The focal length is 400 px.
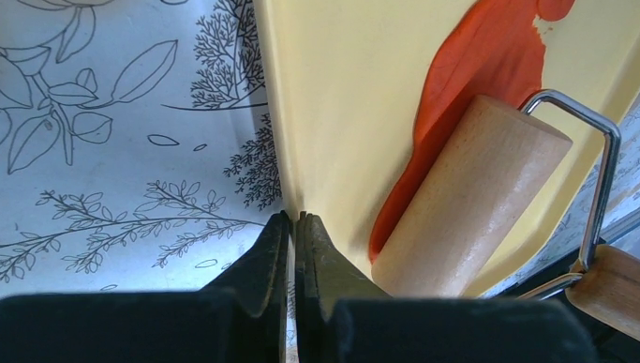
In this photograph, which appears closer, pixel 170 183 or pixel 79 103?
pixel 79 103

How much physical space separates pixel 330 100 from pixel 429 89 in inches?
1.73

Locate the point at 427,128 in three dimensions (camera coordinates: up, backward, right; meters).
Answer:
(0.022, -0.165, 0.043)

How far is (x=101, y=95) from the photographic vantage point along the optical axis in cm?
9.2

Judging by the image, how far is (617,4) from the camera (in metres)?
0.189

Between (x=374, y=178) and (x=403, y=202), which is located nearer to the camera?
(x=374, y=178)

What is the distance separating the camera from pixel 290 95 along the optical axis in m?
0.120

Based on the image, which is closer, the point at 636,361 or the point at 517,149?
the point at 517,149

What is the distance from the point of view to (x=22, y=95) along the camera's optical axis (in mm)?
83

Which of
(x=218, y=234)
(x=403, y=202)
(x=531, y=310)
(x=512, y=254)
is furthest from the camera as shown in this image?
(x=512, y=254)

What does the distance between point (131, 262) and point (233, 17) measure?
8.4 centimetres

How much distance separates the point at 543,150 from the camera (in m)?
0.150

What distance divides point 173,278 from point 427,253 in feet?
0.333

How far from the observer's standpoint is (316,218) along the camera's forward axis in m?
0.133

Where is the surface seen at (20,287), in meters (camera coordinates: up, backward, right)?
(-0.031, -0.113, -0.087)

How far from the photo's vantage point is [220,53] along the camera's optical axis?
0.333 ft

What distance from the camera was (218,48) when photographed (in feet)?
0.329

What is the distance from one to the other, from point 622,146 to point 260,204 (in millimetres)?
334

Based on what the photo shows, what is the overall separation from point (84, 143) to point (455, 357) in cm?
9.8

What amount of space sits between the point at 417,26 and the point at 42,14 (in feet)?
0.341

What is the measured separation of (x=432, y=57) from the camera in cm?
14.3

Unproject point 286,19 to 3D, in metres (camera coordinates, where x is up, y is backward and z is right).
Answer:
(0.043, -0.105, -0.009)

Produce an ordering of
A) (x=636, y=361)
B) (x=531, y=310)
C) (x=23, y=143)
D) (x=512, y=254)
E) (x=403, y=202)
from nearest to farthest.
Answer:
(x=531, y=310), (x=23, y=143), (x=403, y=202), (x=512, y=254), (x=636, y=361)
